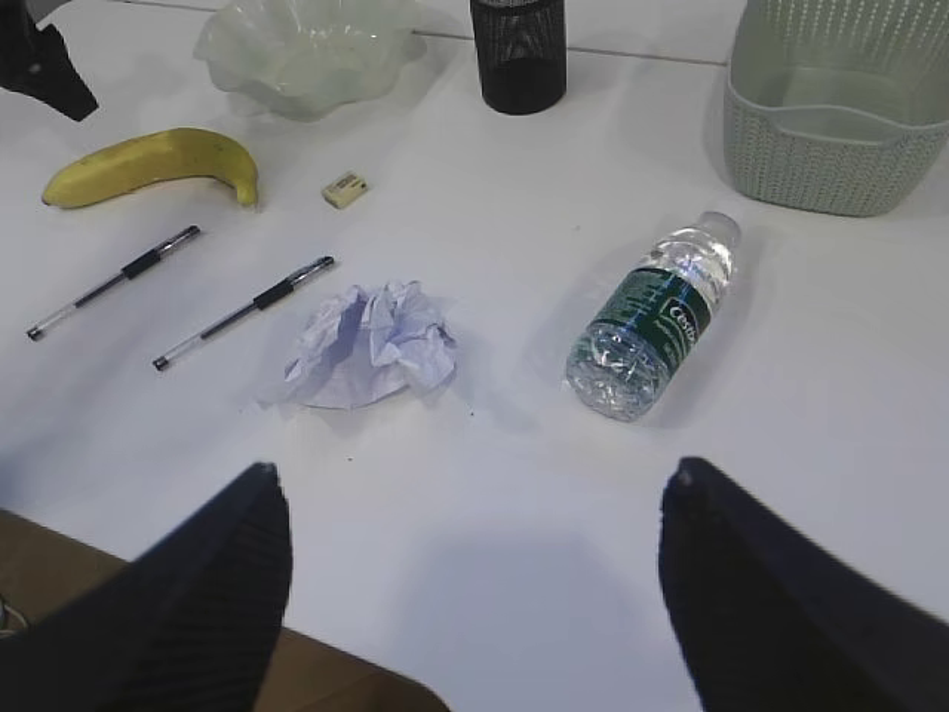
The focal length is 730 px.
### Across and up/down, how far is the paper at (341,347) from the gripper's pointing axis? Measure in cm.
left 7.8 cm, then down 13.3 cm

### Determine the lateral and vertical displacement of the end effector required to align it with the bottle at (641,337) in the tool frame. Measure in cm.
right 10.5 cm, then down 10.8 cm

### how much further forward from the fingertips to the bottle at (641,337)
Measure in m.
0.282 m

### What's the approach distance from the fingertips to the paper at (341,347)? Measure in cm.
32.5 cm

